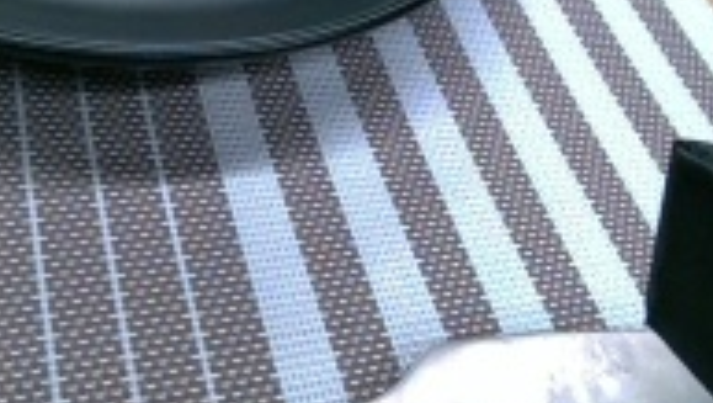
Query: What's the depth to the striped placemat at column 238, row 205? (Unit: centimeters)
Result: 15.8
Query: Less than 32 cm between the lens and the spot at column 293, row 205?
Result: yes
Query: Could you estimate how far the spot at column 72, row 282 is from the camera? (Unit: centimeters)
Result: 14.0
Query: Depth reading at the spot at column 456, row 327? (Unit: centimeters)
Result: 15.9
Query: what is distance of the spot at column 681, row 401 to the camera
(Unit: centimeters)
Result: 16.1
